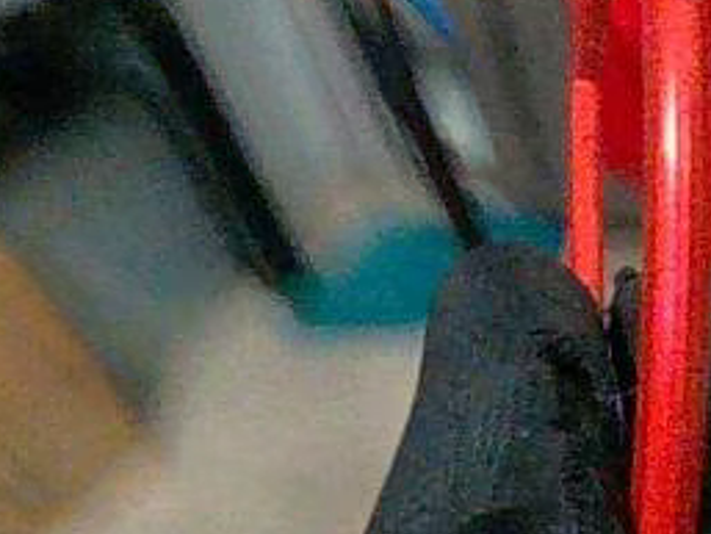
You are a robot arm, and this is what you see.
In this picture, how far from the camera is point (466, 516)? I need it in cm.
Looks like 6.3cm.
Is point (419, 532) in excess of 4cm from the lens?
Yes
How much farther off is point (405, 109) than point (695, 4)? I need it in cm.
It's 62.4cm farther away.
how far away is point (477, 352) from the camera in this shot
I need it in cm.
Approximately 7.4cm.
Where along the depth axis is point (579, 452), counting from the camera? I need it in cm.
The depth is 6.4cm.
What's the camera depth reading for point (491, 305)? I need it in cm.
That's 7.9cm.
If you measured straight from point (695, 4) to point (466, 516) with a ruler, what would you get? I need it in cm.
I'd say 3.4cm.
